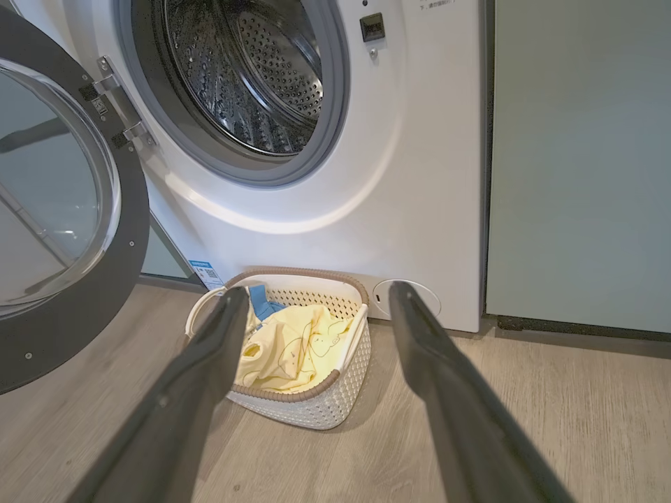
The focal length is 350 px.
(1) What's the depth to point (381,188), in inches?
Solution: 17.1 inches
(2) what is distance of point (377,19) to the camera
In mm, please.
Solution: 322 millimeters
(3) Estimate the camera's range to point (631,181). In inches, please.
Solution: 12.9 inches
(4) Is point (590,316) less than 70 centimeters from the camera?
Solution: yep
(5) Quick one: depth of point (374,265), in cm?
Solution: 53.8 centimeters
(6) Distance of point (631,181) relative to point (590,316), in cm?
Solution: 20.8 centimeters
